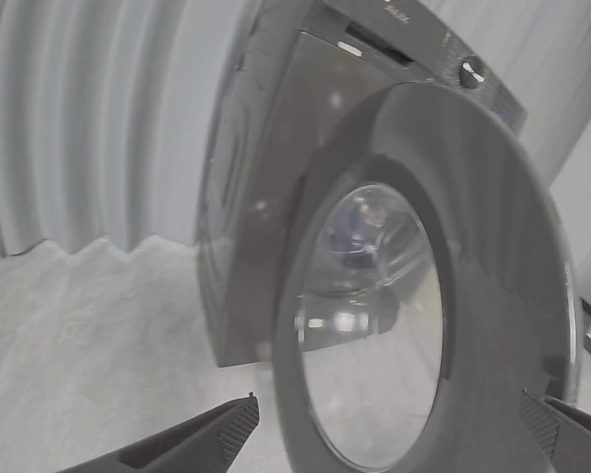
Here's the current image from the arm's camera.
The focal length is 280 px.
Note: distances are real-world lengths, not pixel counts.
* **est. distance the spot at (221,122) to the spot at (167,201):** 0.372m
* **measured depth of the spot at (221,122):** 0.710m
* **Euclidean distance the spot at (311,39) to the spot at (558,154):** 2.418m
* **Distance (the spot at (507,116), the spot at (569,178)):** 2.197m
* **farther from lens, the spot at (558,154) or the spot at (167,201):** The spot at (558,154)
